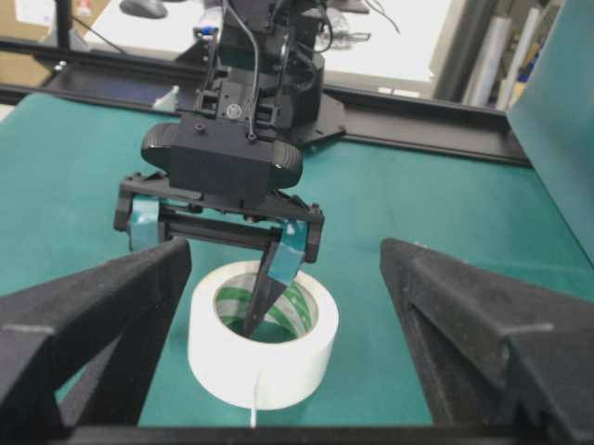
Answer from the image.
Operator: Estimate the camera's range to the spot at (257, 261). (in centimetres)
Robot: 44
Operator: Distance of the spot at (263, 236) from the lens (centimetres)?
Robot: 40
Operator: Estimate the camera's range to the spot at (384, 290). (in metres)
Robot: 0.56
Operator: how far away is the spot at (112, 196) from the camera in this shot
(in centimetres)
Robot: 62
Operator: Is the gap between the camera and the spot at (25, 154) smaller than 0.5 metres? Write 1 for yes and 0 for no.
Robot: 0
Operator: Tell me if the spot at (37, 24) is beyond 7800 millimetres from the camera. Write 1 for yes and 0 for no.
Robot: 0
